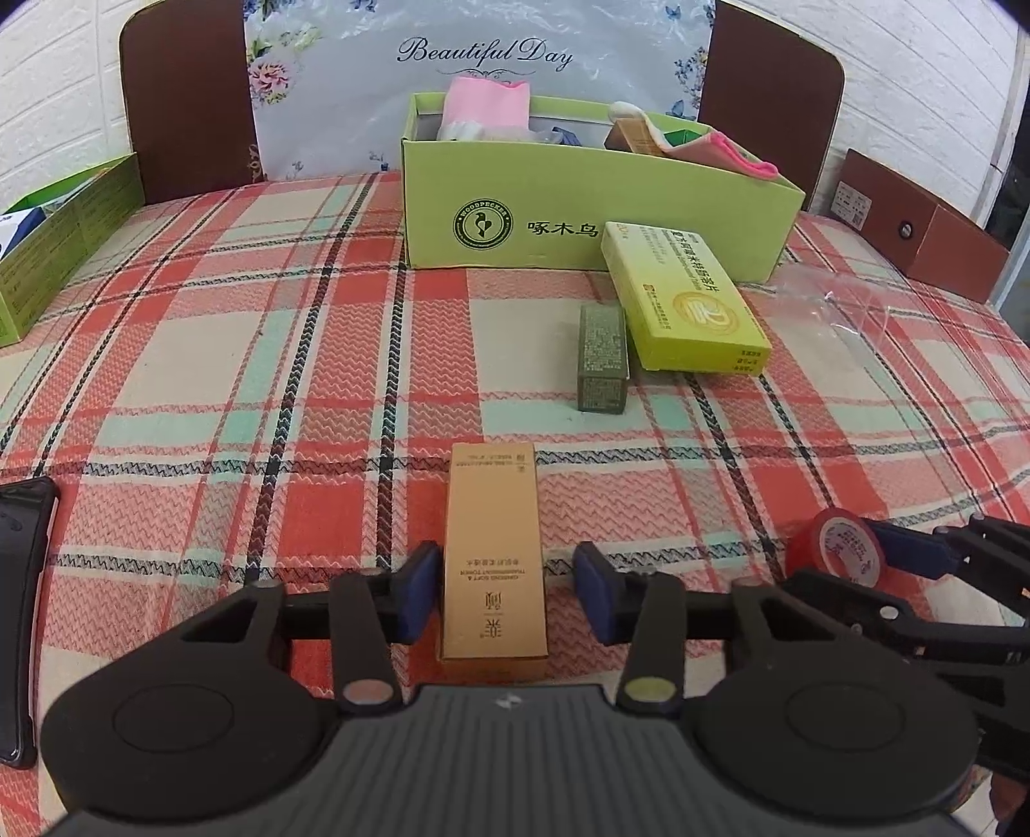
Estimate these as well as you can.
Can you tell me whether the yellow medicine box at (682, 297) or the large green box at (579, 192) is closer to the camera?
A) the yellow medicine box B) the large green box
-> A) the yellow medicine box
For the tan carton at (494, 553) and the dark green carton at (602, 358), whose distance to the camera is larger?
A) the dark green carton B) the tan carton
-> A) the dark green carton
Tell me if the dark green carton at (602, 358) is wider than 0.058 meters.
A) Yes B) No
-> B) No
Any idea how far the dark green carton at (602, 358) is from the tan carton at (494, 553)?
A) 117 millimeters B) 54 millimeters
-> A) 117 millimeters
